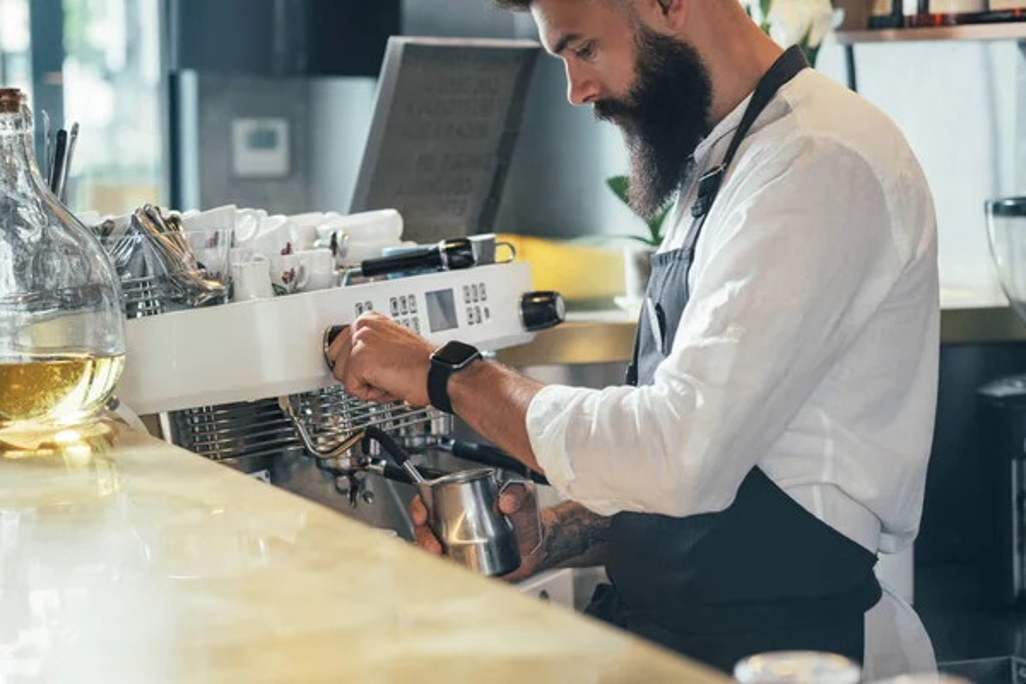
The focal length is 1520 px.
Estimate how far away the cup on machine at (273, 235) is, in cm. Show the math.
Edge pixels: (248, 242), (293, 242)
Physical span ≈ 5.6 cm
Apparent span = 293 - 248 = 45 px
Distance from the camera = focal length × physical span / apparent span = 1520 × 5.6 / 45 = 189.2 cm
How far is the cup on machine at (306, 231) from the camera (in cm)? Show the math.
Edge pixels: (306, 212), (306, 249)
Physical span ≈ 5.0 cm
Apparent span = 249 - 212 = 37 px
Distance from the camera = focal length × physical span / apparent span = 1520 × 5.0 / 37 = 205.4 cm
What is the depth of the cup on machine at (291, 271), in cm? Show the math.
Edge pixels: (288, 254), (288, 293)
Physical span ≈ 4.7 cm
Apparent span = 293 - 254 = 39 px
Distance from the camera = focal length × physical span / apparent span = 1520 × 4.7 / 39 = 183.2 cm
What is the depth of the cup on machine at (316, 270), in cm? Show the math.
Edge pixels: (316, 249), (316, 290)
Physical span ≈ 4.9 cm
Apparent span = 290 - 249 = 41 px
Distance from the camera = focal length × physical span / apparent span = 1520 × 4.9 / 41 = 181.7 cm
